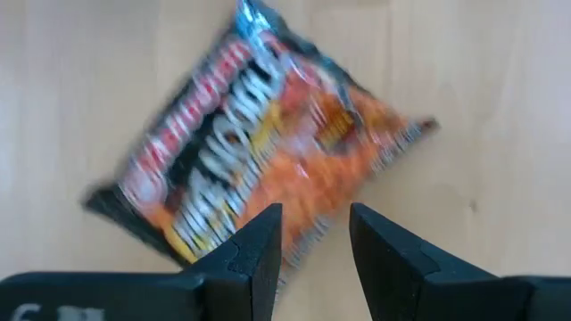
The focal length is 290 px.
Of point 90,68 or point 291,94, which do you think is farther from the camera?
point 90,68

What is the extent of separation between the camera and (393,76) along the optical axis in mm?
166

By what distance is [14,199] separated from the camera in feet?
0.63

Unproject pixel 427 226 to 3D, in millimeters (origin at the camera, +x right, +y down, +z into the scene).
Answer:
(80, 36, 164)

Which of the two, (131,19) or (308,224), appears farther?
(131,19)

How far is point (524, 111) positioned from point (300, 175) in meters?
0.13

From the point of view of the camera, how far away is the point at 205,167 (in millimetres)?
143

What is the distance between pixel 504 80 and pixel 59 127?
0.27 m

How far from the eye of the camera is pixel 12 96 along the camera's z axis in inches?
7.56

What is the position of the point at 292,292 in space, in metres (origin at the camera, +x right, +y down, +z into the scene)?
(0.003, 0.077, 0.173)

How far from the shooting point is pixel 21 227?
0.19 metres

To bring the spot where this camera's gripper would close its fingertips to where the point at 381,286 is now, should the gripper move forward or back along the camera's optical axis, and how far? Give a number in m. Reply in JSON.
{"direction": "back", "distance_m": 0.033}

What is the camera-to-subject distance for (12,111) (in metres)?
0.19

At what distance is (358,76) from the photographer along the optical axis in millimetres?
168

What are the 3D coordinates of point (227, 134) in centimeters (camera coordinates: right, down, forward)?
(-3.0, -1.4, 14.2)

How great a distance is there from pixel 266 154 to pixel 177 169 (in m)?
0.05

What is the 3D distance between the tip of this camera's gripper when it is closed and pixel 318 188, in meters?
0.03

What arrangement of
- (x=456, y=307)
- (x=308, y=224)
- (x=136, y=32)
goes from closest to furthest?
(x=456, y=307) → (x=308, y=224) → (x=136, y=32)

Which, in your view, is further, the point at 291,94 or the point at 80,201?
the point at 80,201

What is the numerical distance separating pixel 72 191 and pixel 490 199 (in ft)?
0.84

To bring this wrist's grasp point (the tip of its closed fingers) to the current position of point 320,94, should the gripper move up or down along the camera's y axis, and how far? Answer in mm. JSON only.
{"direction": "up", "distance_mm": 52}

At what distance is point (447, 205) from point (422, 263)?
0.389 ft

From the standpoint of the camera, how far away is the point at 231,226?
0.462ft

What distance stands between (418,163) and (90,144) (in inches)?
8.08

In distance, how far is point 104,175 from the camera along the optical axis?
0.610 feet

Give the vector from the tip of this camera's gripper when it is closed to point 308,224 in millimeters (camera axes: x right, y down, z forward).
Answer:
(0, 10, 29)

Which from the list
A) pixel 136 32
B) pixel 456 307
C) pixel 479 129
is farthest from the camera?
pixel 136 32
